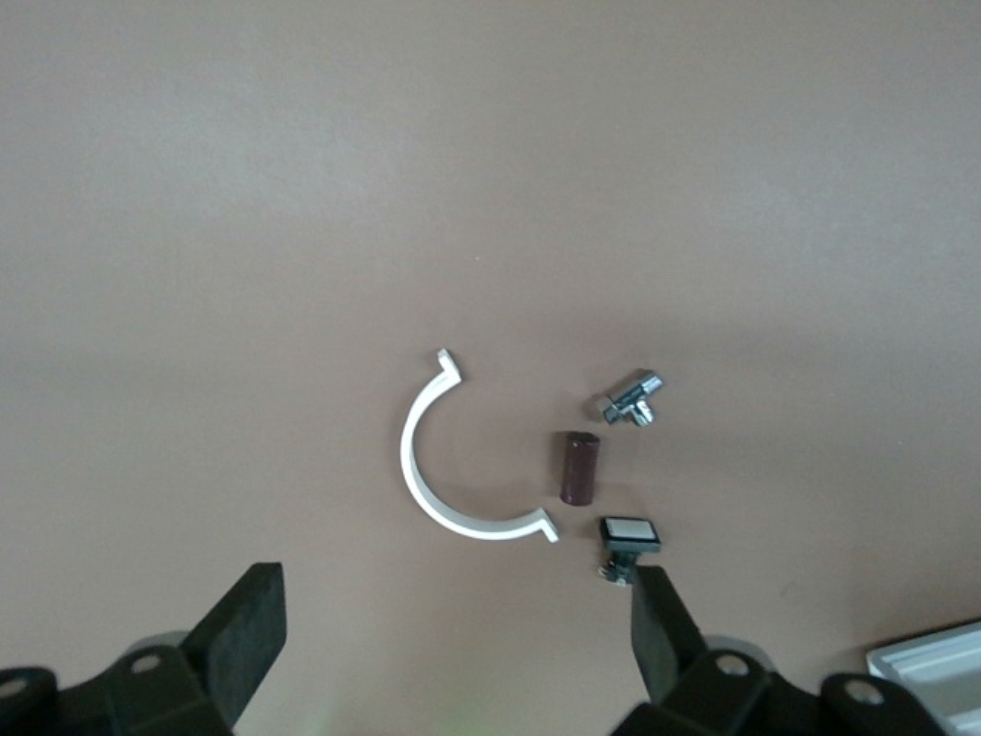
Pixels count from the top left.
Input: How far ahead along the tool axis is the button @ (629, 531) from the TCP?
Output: It's 36.7 cm.
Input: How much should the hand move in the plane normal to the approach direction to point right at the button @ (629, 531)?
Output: Shift 13.1 cm right and 11.3 cm down.
